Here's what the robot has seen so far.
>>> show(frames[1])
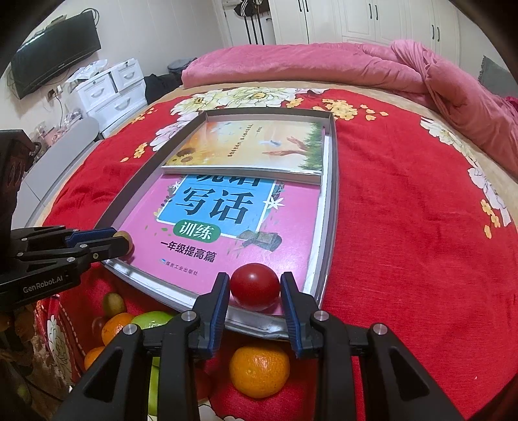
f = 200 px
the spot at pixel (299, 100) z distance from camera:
33.4 centimetres.
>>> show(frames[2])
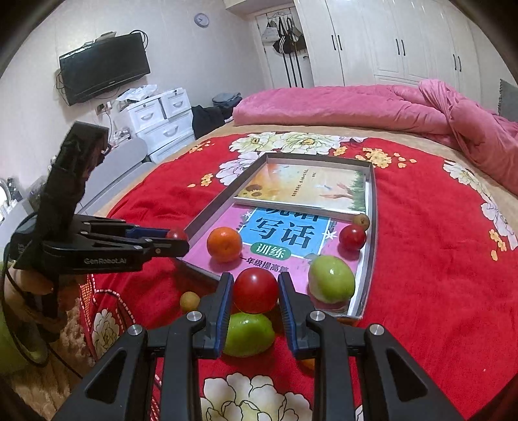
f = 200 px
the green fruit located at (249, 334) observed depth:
14.7 centimetres.
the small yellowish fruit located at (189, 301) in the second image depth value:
19.4 centimetres.
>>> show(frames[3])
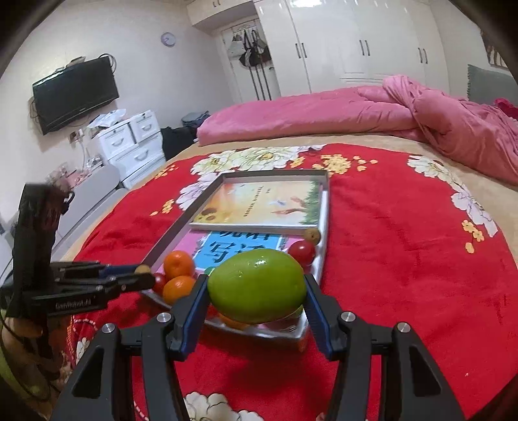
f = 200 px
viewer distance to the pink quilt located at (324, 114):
59.9 centimetres.
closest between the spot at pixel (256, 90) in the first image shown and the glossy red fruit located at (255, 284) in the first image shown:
The glossy red fruit located at (255, 284) in the first image shown.
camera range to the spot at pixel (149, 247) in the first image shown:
17.6 centimetres.
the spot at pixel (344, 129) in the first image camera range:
25.6 centimetres.
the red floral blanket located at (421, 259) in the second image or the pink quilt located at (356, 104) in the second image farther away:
The pink quilt.
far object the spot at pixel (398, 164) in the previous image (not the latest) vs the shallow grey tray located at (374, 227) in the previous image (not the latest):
The spot at pixel (398, 164) in the previous image (not the latest).
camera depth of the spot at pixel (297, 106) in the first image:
31.9 centimetres.
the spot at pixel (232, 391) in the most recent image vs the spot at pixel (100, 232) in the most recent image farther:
The spot at pixel (100, 232) in the most recent image.
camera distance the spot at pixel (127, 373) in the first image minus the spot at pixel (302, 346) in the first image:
-2.2 centimetres.
